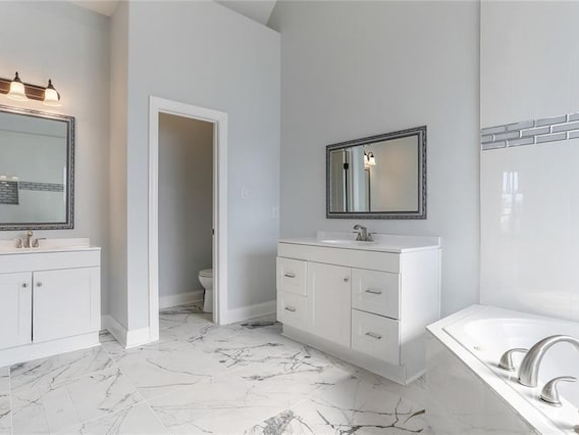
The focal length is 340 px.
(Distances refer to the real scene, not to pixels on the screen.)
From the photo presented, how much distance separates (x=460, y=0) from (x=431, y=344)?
2191 mm

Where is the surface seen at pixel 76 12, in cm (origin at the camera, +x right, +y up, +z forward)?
(-188, 180, 294)

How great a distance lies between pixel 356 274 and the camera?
2.29 meters

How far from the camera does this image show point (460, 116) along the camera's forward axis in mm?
2266

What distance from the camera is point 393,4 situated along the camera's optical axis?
2615 millimetres

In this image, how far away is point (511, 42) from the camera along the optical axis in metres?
2.04

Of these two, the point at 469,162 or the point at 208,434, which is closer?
the point at 208,434

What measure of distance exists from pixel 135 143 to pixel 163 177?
1.19 meters

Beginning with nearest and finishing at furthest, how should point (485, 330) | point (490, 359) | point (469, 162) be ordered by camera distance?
point (490, 359)
point (485, 330)
point (469, 162)

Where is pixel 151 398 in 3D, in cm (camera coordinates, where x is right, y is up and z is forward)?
(-77, -101, 187)

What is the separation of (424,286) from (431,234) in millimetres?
396

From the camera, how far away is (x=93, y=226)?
3027mm

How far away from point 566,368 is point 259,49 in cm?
351

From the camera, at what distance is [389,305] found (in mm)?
2092

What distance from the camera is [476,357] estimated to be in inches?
53.9

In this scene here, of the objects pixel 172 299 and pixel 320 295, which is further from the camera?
pixel 172 299

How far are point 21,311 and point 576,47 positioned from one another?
149 inches

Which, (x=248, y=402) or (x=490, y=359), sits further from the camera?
(x=248, y=402)

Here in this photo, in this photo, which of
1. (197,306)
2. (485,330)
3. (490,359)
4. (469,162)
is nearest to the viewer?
(490,359)

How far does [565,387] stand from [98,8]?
418 centimetres

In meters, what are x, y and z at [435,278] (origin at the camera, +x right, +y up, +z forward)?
(1.00, -0.41, 2.32)

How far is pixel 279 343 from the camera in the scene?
273 cm

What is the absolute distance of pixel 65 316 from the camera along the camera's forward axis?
98.8 inches
